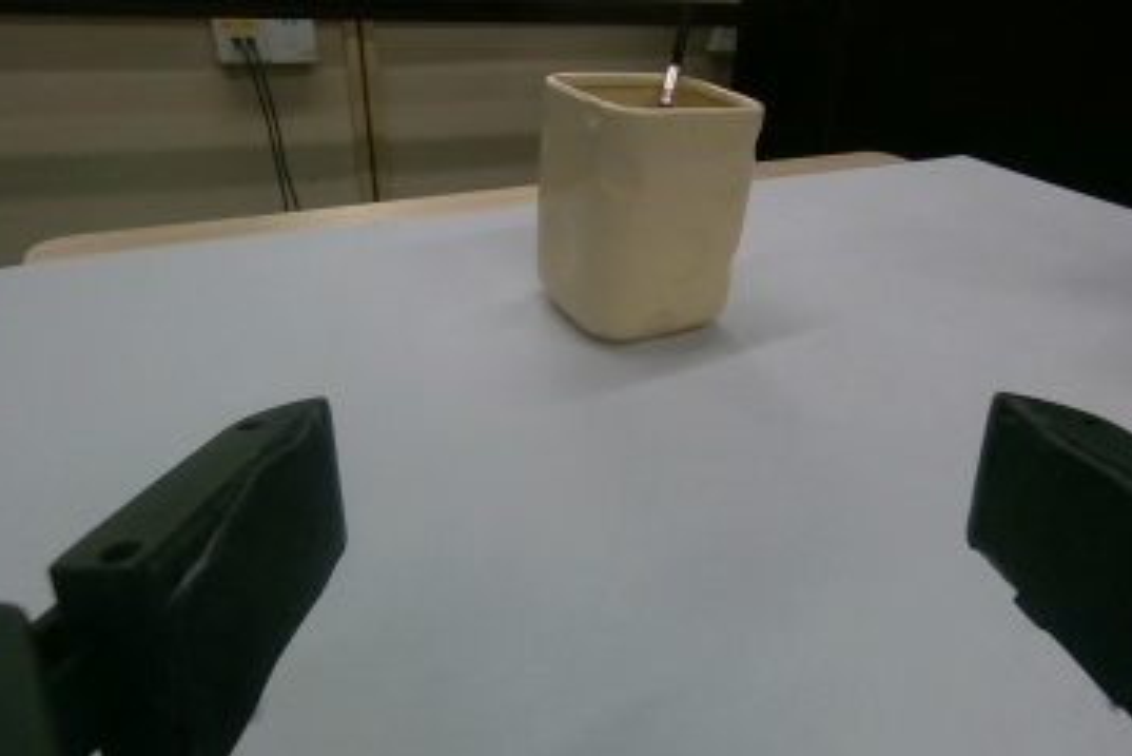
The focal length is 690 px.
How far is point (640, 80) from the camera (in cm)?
34.0
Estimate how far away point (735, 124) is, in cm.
28.7
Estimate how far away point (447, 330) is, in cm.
33.2
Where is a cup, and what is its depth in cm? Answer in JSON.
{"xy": [646, 207], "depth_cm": 28.7}
